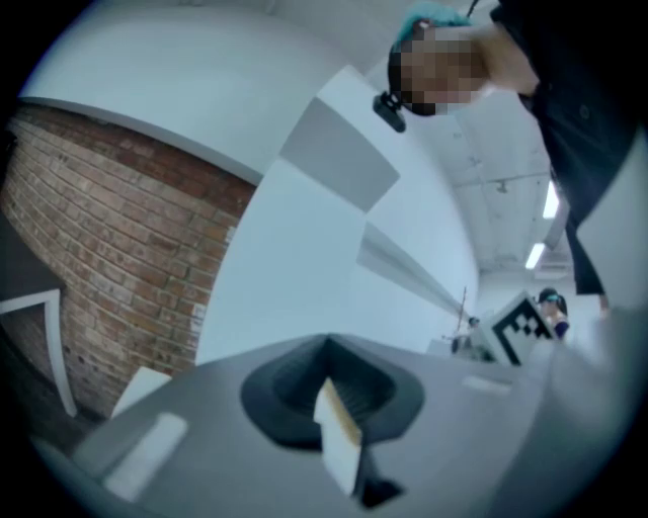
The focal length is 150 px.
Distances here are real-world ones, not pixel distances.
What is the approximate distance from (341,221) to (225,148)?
469 mm

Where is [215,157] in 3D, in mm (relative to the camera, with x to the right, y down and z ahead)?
(-370, -343, 393)

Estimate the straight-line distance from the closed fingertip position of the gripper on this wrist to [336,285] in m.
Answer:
0.410

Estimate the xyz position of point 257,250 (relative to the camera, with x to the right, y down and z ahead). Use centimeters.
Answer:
(-18.0, -2.3, 39.0)

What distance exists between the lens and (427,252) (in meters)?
1.017

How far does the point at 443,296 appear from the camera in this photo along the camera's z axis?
5.280ft

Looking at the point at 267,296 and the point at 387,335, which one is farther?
the point at 387,335

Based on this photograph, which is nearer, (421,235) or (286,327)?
(286,327)

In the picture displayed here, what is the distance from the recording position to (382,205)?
72.6 cm

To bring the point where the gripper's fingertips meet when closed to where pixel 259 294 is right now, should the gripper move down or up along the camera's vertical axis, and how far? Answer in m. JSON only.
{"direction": "down", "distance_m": 0.044}

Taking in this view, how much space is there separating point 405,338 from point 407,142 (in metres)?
1.698

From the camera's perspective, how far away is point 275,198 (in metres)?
0.417

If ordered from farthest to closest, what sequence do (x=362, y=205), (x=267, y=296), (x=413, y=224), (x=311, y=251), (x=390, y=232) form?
(x=413, y=224) → (x=390, y=232) → (x=362, y=205) → (x=311, y=251) → (x=267, y=296)

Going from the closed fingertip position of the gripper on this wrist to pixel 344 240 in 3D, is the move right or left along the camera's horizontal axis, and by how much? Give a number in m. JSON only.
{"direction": "right", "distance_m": 0.063}

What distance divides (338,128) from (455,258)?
193.5 cm

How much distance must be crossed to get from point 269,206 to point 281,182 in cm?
9.0

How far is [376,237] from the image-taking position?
78.3 centimetres

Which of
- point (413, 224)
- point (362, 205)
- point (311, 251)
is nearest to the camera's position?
point (311, 251)

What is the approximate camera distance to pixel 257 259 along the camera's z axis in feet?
1.277

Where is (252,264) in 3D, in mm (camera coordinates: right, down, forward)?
(-191, 15, 382)

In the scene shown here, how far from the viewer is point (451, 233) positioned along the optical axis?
145.4cm

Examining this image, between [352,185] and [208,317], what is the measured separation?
1.992 ft

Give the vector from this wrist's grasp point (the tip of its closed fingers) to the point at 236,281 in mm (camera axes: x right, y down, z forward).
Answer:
(-236, 6, 250)

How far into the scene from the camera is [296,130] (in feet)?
1.222

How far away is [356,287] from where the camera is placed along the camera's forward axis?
2.701 ft

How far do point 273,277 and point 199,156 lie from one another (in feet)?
1.713

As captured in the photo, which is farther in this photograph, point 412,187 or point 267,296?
point 412,187
